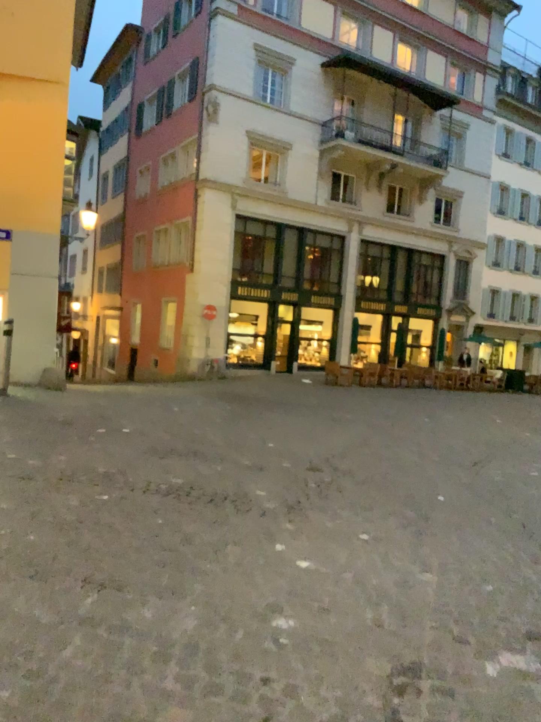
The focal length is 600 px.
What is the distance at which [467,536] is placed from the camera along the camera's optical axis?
4012 mm

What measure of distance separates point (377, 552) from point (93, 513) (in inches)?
72.0

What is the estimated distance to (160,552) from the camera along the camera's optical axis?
3.36 m

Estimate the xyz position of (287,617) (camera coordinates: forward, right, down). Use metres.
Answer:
(2.74, 0.08, 1.20)

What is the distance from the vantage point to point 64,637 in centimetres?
242

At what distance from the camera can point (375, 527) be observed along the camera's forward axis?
4.10 m

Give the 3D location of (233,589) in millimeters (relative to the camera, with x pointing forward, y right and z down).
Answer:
(2984, -176, 1171)

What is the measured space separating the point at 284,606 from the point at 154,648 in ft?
2.28

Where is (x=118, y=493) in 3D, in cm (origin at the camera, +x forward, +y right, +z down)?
(439, -110, 102)

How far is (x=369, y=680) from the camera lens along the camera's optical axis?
2.31m

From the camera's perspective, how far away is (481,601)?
304cm

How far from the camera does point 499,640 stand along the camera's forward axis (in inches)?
104

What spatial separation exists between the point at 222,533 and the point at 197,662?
1.43 metres

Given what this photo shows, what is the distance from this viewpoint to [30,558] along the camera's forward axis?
313cm

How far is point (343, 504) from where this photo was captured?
455 cm
